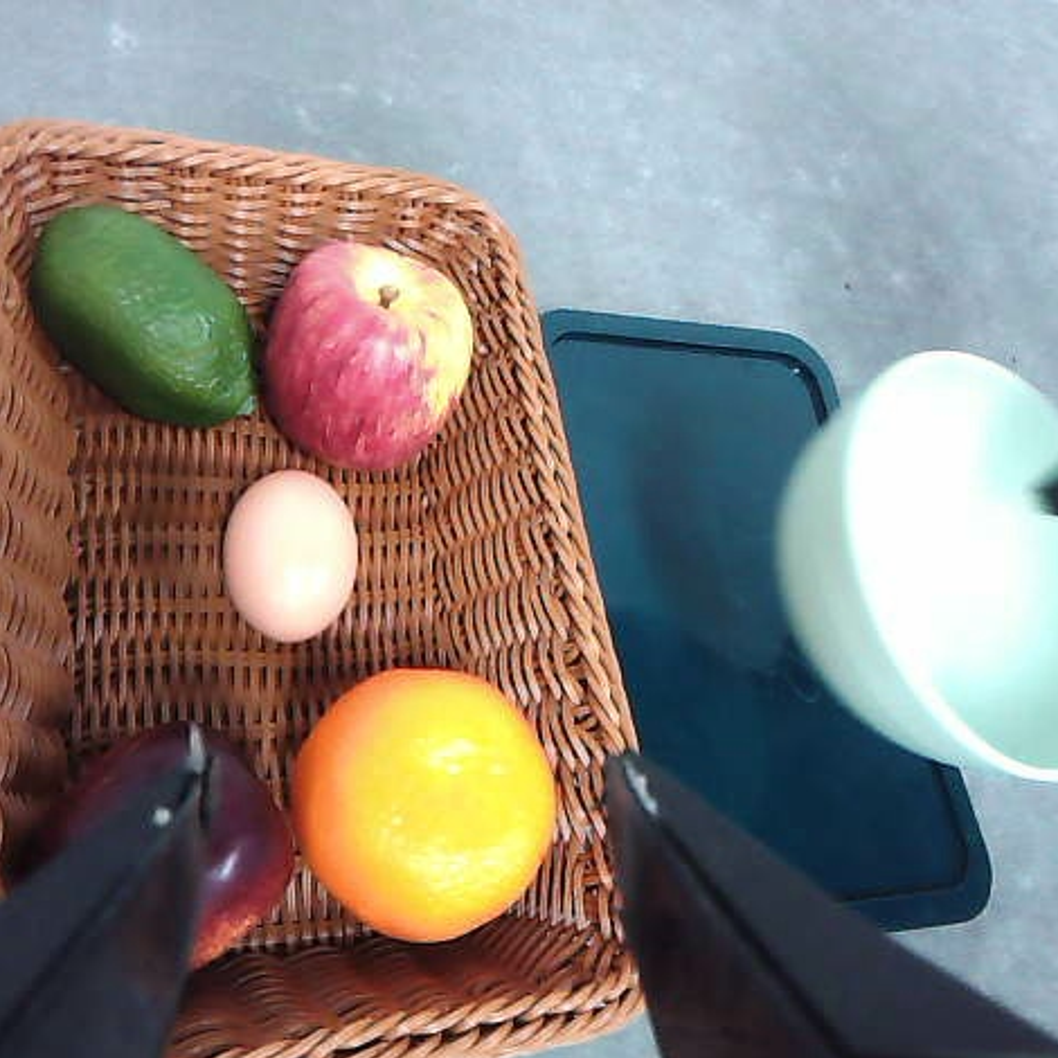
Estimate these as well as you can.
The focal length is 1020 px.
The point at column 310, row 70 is 0 mm above the table.
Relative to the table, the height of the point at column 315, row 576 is 49 mm.
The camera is 338 mm above the table.
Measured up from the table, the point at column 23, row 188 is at 54 mm.
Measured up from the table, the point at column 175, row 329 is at 60 mm.
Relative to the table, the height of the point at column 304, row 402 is 52 mm.
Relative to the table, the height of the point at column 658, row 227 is 0 mm.
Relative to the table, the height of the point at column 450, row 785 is 72 mm.
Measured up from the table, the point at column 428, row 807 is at 71 mm.
